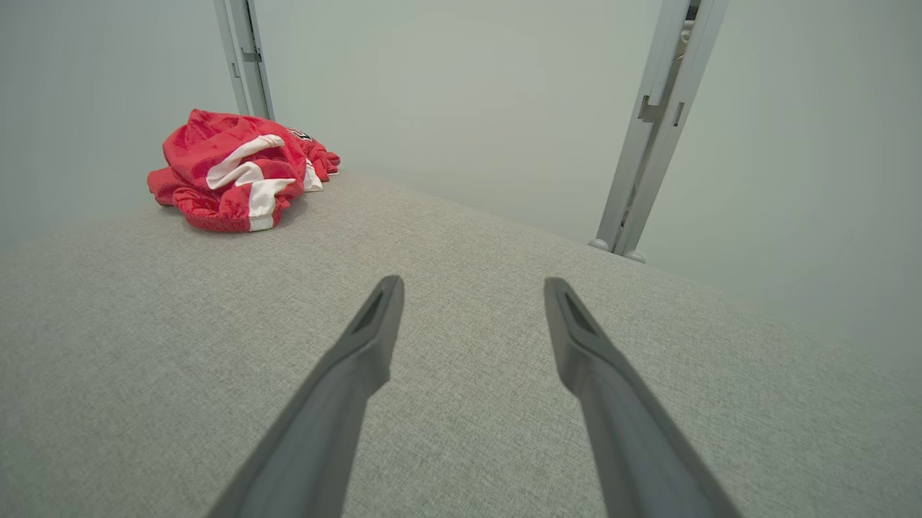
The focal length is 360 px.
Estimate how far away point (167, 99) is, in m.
0.83
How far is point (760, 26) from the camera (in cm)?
45.0
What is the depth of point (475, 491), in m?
0.17
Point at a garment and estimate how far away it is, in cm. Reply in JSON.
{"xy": [241, 170], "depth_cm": 38.1}
